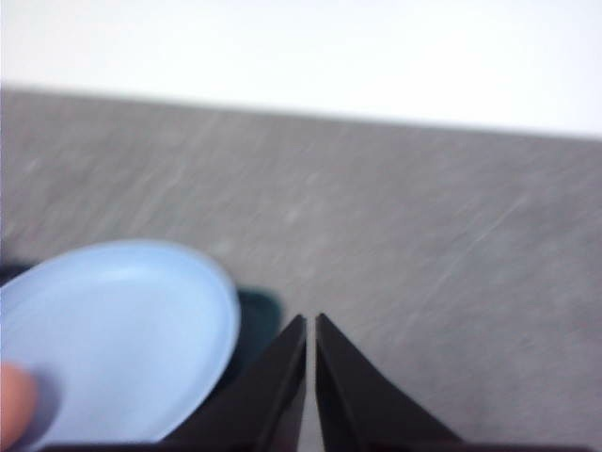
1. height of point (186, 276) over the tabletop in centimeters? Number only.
2.3
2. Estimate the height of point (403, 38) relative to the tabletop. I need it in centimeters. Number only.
12.7
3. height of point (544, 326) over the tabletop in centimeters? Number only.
0.0
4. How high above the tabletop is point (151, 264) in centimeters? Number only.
2.1
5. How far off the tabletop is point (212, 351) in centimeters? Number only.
1.9
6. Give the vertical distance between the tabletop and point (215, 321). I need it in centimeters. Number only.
2.1
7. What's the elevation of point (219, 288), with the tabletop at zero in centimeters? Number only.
3.5
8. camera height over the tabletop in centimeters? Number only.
28.7
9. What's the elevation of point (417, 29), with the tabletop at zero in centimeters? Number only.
14.1
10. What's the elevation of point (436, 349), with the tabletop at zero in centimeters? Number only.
0.0
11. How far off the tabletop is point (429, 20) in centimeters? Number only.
15.5
